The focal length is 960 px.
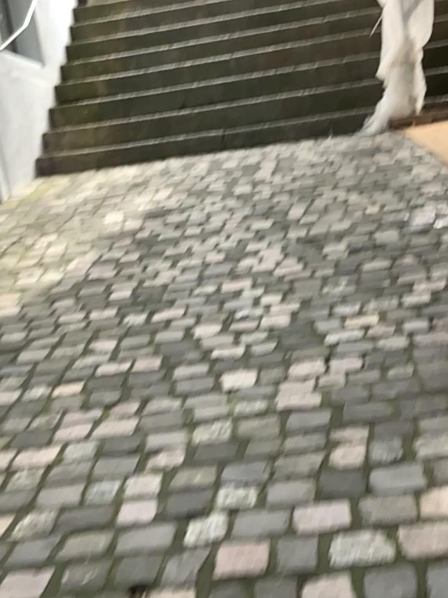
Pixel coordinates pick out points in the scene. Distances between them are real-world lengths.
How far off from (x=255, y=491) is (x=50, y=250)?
257 centimetres

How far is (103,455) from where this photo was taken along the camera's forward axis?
6.68 feet

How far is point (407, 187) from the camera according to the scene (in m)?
3.99

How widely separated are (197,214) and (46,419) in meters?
2.16

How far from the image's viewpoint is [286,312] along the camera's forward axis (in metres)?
2.77

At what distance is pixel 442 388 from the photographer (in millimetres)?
2066

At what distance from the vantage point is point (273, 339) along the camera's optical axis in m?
2.56

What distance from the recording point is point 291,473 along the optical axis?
179cm

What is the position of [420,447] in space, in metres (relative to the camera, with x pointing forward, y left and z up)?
(1.81, -0.38, -0.28)

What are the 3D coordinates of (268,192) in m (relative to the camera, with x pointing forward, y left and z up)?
(4.45, -0.21, 0.49)

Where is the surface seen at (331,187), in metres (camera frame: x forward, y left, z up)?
(4.26, -0.48, 0.49)

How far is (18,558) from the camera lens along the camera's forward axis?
168 cm

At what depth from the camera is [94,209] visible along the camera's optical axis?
4.81 metres

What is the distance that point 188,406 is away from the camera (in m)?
2.21
